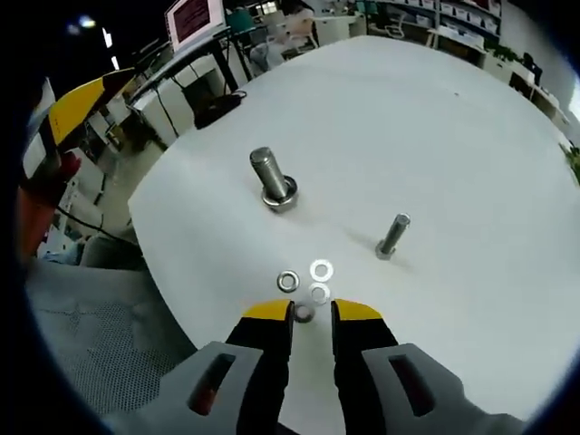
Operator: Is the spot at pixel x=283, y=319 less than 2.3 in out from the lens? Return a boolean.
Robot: false
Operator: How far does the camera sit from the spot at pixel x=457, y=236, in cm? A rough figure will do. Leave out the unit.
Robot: 14
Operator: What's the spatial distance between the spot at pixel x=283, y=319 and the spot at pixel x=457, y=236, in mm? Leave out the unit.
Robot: 173
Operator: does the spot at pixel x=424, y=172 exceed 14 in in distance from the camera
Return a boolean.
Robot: false
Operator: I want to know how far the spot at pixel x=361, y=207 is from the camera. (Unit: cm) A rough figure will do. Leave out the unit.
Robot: 18
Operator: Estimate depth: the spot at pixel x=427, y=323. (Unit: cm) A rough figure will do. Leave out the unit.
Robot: 12
